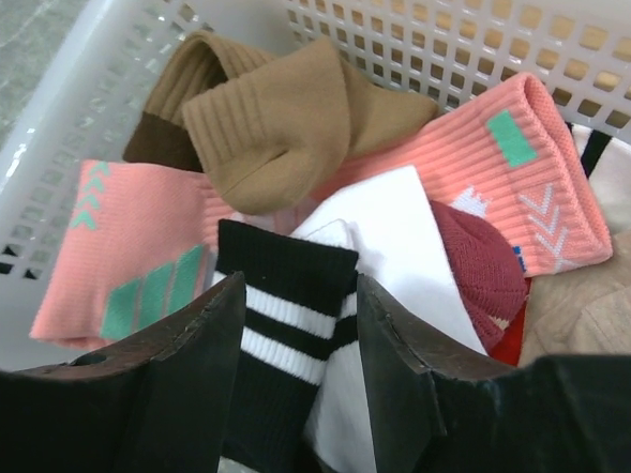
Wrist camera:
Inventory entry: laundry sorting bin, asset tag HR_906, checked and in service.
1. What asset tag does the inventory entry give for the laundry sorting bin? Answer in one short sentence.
The asset tag is HR_906.
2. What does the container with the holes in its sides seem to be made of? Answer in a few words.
White plastic
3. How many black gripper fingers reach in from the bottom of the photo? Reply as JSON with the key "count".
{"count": 2}
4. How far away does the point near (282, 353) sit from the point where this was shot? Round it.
0.17 m
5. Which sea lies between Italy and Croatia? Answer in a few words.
The Adriatic Sea
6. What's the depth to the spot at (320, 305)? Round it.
0.17 m
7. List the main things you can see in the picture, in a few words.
Socks, a laundry basket, gripper fingers
